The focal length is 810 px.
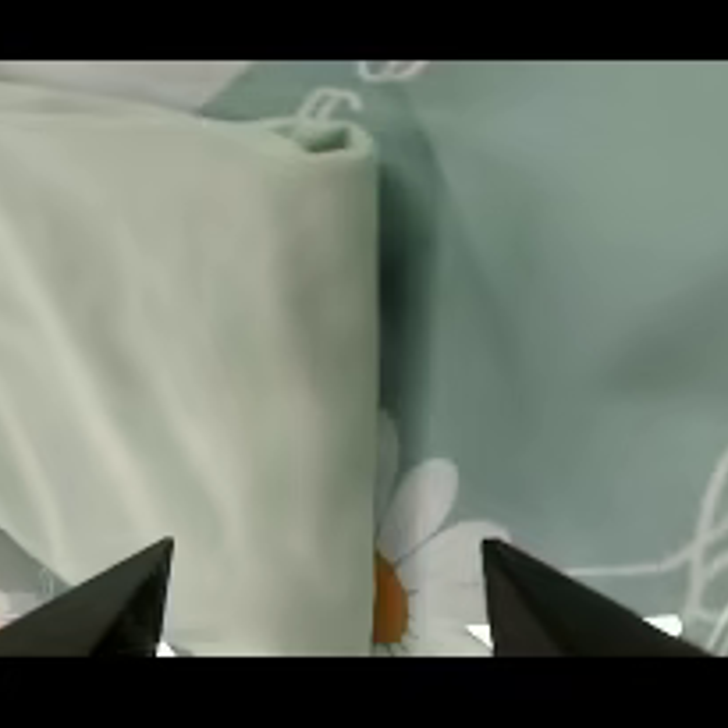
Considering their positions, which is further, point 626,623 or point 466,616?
point 466,616

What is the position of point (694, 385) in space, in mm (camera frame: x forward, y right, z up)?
(164, 65, -4)

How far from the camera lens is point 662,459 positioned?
0.174 m

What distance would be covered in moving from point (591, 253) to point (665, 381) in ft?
0.097

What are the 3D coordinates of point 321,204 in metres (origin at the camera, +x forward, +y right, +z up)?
(0.187, -0.010, 0.036)

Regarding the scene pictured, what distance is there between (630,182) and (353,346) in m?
0.076

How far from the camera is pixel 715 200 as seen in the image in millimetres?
149

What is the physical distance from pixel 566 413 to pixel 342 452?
0.060 m

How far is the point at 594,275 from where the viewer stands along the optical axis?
0.168 metres

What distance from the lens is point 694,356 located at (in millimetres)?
162

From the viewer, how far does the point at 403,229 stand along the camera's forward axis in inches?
7.56

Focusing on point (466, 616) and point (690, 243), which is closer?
point (690, 243)

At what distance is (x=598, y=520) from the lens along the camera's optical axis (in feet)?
0.620

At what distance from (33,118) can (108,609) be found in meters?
0.155

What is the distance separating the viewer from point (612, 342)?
0.560 ft

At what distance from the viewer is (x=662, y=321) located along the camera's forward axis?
16.2 centimetres

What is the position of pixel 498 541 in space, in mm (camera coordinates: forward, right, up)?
(192, 32, -42)

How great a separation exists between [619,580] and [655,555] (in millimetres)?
12

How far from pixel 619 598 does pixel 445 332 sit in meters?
0.075

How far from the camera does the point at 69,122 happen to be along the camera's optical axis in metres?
0.230
